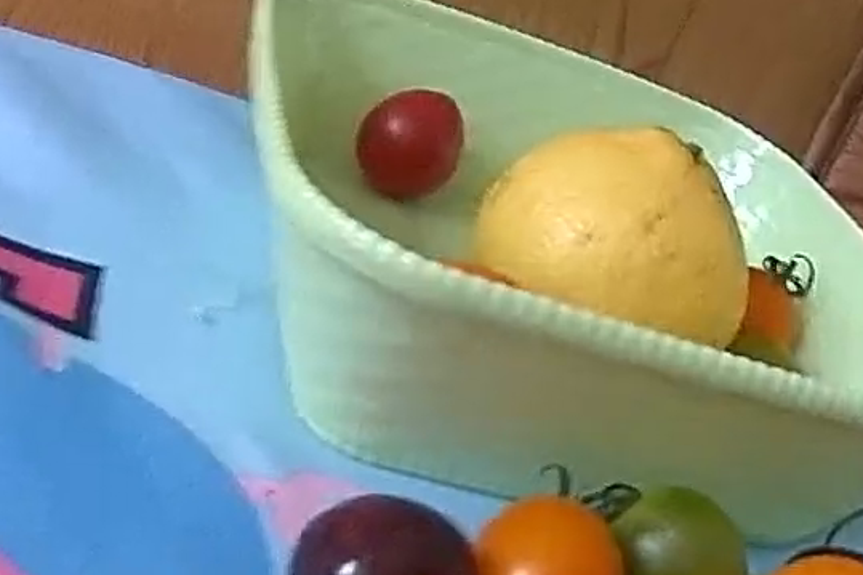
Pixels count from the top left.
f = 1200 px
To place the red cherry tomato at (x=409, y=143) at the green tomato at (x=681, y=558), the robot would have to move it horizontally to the right in the image.
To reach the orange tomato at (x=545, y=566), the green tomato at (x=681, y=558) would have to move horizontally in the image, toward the left.
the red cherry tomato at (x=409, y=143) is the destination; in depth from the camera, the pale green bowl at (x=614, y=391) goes farther
